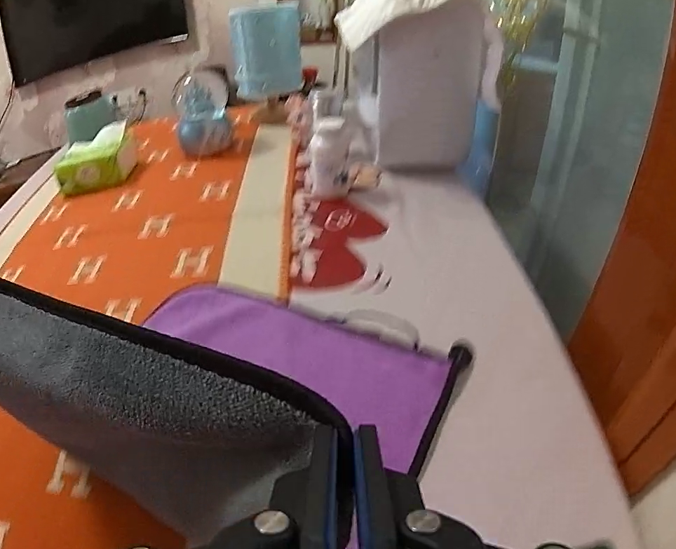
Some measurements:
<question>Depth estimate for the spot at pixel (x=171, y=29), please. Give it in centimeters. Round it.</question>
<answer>Somewhere near 181 centimeters.</answer>
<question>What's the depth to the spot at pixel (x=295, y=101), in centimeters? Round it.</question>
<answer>I'd say 71 centimeters.</answer>
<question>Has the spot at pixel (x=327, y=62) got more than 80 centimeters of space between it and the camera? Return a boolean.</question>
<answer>true</answer>
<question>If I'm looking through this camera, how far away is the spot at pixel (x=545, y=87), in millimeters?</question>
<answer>I'd say 585 millimeters.</answer>
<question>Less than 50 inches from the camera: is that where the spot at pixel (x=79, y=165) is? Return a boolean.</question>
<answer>true</answer>
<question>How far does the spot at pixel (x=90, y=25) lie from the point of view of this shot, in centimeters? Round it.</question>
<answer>It's about 169 centimeters away.</answer>
